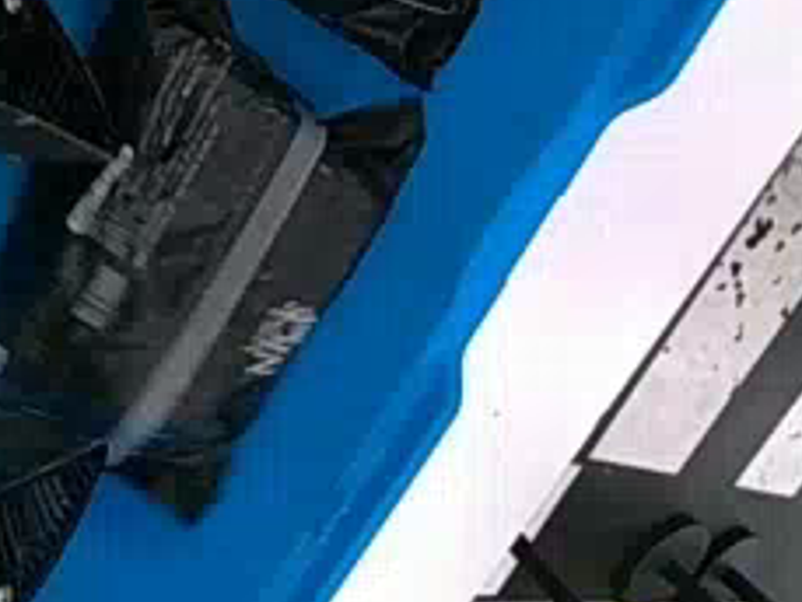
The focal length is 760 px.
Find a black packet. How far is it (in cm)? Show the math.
Position in the image: (183, 250)
Opposite edges: (35, 180), (314, 326)
Span in the image = sqrt((314 - 35)**2 + (326 - 180)**2) = 315 px
Real span ~ 8.2 cm
Depth = focal length * real span / span in the image = 760 * 8.2 / 315 = 19.8 cm
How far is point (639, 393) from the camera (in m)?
1.758
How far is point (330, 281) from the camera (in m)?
0.210
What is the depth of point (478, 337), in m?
0.299
